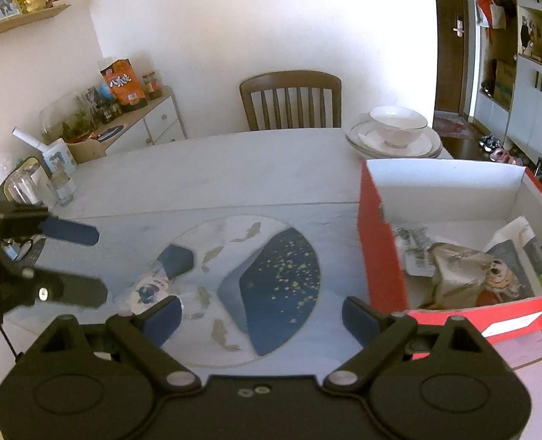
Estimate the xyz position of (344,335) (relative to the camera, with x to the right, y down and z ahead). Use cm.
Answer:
(8.0, 12.2, 26.7)

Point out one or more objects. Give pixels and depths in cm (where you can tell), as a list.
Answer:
- crumpled brown bag [457, 268]: 23.6 cm
- round fish-pattern mat [269, 279]: 33.9 cm
- wooden chair [291, 98]: 116.8 cm
- booklet [520, 257]
- sideboard [136, 124]: 95.0 cm
- cup [65, 191]: 60.1 cm

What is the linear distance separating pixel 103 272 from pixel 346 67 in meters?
1.19

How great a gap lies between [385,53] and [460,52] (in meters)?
2.06

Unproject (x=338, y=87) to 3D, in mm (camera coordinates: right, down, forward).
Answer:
(280, -547, 1017)

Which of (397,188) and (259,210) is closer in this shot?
(397,188)

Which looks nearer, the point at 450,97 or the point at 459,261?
the point at 459,261

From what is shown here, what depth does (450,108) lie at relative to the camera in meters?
2.42

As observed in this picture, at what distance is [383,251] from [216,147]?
0.50m

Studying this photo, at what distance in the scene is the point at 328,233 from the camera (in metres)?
0.38

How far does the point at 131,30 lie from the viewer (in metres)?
0.98

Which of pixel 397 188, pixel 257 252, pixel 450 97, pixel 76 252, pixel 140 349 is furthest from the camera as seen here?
pixel 450 97

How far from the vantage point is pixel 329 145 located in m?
0.57

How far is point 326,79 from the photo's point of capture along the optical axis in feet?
3.34

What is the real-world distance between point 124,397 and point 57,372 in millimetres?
21

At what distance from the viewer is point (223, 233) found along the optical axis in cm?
41.4

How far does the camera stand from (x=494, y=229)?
32.8 cm

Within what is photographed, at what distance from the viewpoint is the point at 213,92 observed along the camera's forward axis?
47.80 inches
